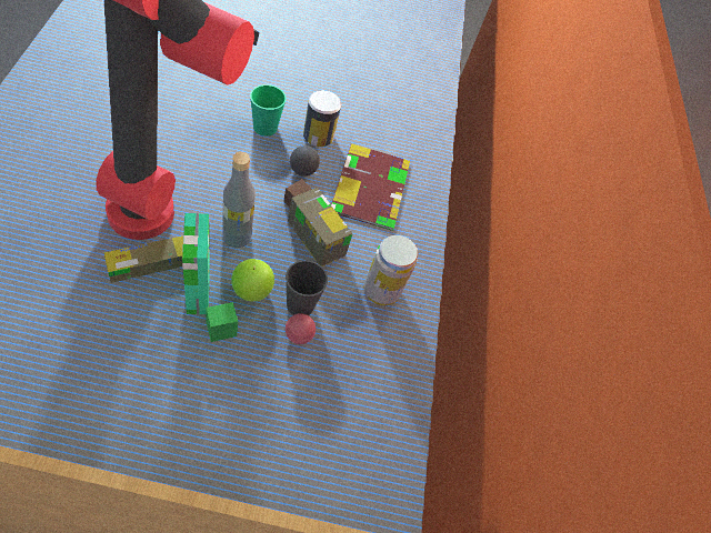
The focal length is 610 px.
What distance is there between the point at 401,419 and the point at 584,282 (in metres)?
0.387

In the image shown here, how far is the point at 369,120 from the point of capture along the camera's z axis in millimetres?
1506

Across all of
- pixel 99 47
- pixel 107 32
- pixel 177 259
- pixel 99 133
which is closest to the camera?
pixel 107 32

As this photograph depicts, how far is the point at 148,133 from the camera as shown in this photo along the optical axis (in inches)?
40.58

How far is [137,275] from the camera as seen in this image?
1142mm

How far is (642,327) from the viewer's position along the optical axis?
2.607ft

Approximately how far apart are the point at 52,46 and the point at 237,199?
749mm

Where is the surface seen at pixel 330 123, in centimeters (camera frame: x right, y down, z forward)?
(-5.7, -31.9, 136.6)

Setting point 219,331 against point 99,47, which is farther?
point 99,47

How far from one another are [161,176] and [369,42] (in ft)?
2.697

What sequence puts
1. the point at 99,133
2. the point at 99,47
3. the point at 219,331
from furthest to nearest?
the point at 99,47 > the point at 99,133 > the point at 219,331

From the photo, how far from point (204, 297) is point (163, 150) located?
43.1 centimetres

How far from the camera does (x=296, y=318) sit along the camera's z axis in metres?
1.104

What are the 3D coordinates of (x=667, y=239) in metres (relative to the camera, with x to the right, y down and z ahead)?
(0.386, -0.034, 0.788)

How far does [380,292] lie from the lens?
1176 millimetres

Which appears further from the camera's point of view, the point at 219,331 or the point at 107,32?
the point at 219,331

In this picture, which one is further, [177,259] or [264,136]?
[264,136]

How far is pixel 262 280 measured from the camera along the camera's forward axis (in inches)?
43.93

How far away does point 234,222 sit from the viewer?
1158mm

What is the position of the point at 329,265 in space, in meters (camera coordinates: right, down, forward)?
(-0.054, -0.001, 1.246)

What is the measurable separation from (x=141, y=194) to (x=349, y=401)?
53.3 cm

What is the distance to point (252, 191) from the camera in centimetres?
112.0

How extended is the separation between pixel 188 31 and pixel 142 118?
181mm
